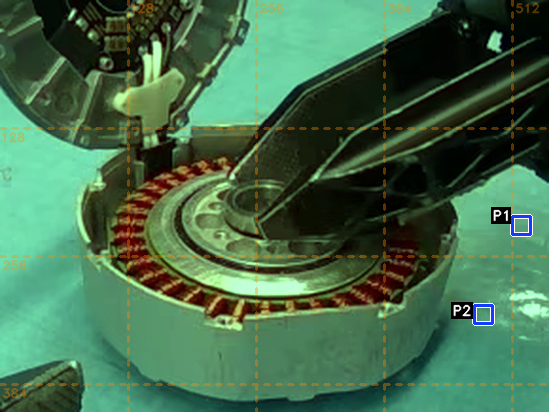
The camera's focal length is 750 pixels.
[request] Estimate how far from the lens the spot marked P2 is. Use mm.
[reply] 207 mm
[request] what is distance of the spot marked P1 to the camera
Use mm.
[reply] 248 mm
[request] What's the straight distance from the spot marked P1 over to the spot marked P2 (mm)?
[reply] 53 mm
